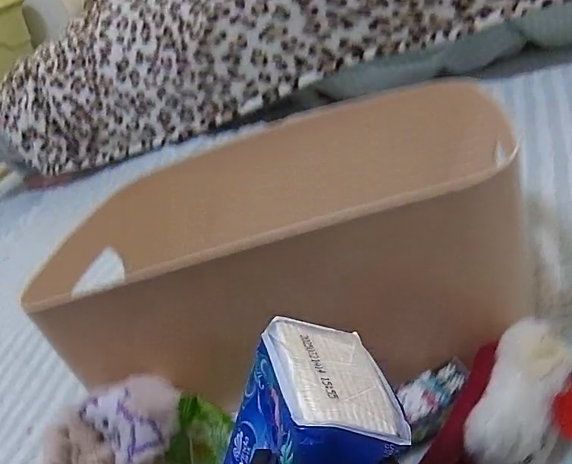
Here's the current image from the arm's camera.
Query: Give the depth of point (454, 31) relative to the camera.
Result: 68.3 cm
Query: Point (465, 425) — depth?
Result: 21.9 cm
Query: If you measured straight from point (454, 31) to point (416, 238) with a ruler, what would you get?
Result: 54.3 cm
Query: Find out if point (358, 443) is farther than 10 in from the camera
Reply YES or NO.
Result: NO
